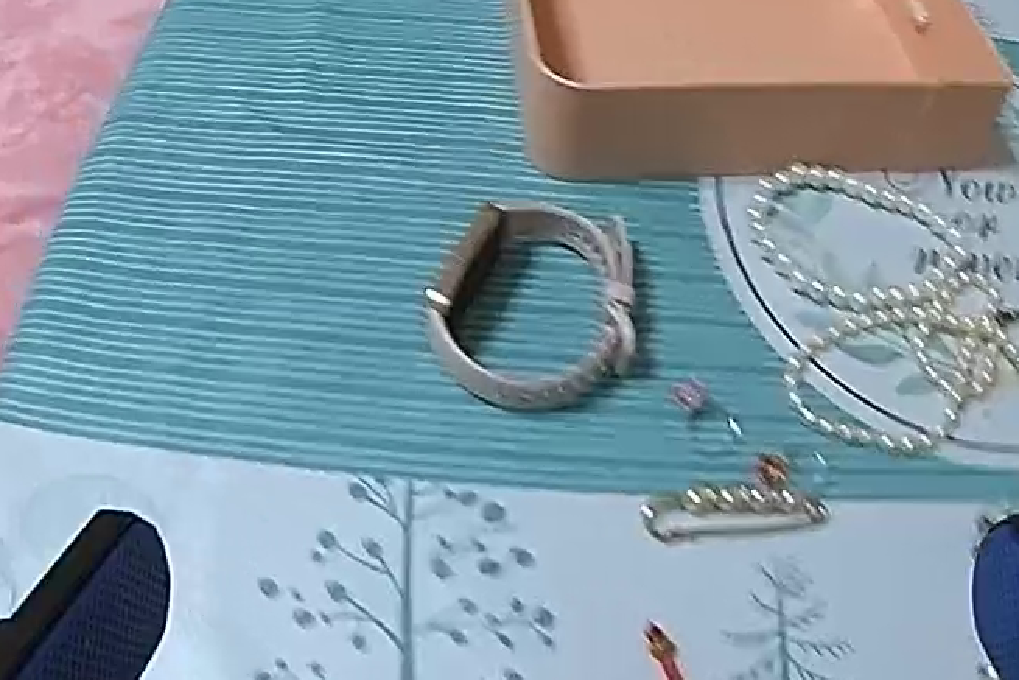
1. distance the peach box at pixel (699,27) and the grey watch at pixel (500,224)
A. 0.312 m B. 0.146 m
B
